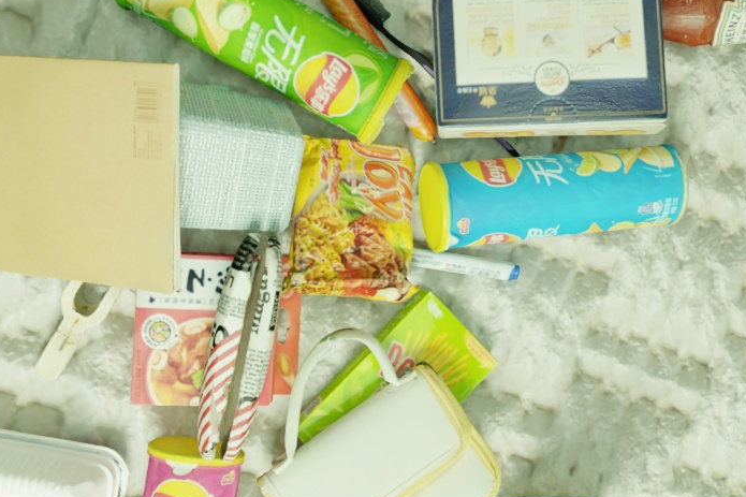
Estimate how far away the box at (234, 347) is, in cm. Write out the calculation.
Edge pixels: (263, 235), (219, 459)
True span parallel to the image plane ~ 16.1 cm
Span in the image = sqrt((263 - 219)**2 + (459 - 235)**2) = 228 px
Focal length ~ 980 px
Depth = focal length * true span / span in the image = 980 * 16.1 / 228 = 69.2 cm
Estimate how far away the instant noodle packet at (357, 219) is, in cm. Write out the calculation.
Edge pixels: (347, 139), (347, 297)
True span parallel to the image plane ~ 12.2 cm
Span in the image = 297 - 139 = 158 px
Depth = focal length * true span / span in the image = 980 * 12.2 / 158 = 75.7 cm
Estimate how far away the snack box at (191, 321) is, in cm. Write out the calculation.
Edge pixels: (133, 329), (300, 329)
True span parallel to the image plane ~ 12.6 cm
Span in the image = 300 - 133 = 167 px
Depth = focal length * true span / span in the image = 980 * 12.6 / 167 = 73.9 cm
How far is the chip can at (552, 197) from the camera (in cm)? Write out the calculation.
Edge pixels: (418, 207), (687, 187)
True span parallel to the image plane ~ 21.8 cm
Span in the image = sqrt((687 - 418)**2 + (207 - 187)**2) = 270 px
Depth = focal length * true span / span in the image = 980 * 21.8 / 270 = 79.1 cm
